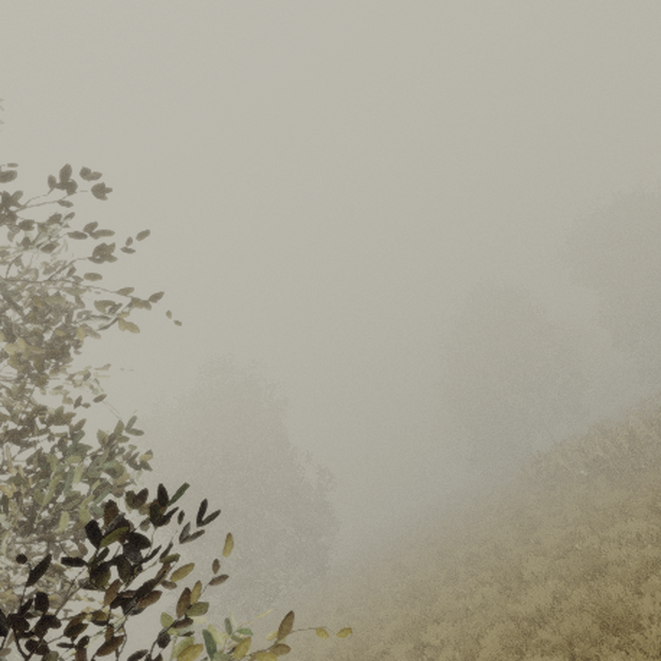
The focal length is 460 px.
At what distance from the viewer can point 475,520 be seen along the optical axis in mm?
24280

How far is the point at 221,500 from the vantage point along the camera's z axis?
28141 millimetres

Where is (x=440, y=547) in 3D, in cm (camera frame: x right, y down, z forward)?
(484, 947, 2028)

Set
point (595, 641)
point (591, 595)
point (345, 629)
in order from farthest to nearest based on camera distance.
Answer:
point (591, 595) → point (595, 641) → point (345, 629)

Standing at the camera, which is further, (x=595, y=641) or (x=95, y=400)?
(x=595, y=641)

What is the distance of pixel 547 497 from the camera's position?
19.4 meters

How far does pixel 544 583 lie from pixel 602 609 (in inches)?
135

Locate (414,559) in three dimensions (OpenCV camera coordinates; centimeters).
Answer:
(386, 1041, 2119)

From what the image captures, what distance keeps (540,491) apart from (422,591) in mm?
9647

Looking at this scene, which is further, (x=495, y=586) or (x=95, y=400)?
(x=495, y=586)

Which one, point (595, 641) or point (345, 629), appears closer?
point (345, 629)

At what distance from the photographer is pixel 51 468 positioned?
4409mm

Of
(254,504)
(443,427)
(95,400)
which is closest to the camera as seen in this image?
(95,400)

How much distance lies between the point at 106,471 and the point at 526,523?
15948 millimetres

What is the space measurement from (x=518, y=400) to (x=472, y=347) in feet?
26.3

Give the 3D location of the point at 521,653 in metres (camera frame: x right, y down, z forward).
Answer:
(3.07, 5.16, 7.45)

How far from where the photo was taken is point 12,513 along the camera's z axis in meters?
4.41
